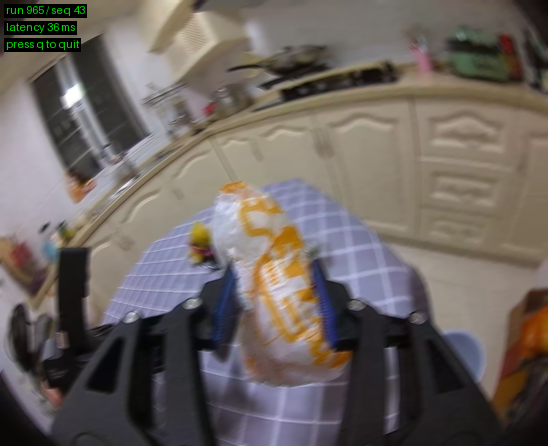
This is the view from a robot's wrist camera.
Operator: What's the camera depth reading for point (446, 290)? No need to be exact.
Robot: 0.66m
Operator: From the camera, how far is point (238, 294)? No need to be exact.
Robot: 0.10m
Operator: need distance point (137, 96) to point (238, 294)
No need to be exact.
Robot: 1.99m
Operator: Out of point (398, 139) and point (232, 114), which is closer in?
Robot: Point (398, 139)
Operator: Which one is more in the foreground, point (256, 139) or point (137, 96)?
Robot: Point (256, 139)
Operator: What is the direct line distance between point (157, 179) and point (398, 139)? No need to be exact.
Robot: 1.24m
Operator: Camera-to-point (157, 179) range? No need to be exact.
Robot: 1.11m
